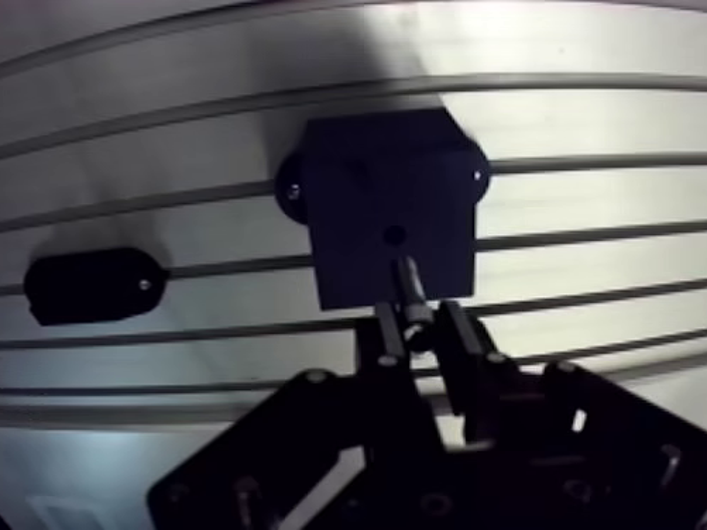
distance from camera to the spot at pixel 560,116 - 28 cm
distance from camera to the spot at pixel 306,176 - 22 cm
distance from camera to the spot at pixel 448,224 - 24 cm
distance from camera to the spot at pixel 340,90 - 27 cm
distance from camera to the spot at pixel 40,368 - 37 cm
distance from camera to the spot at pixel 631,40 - 26 cm
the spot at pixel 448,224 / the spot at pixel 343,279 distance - 5 cm
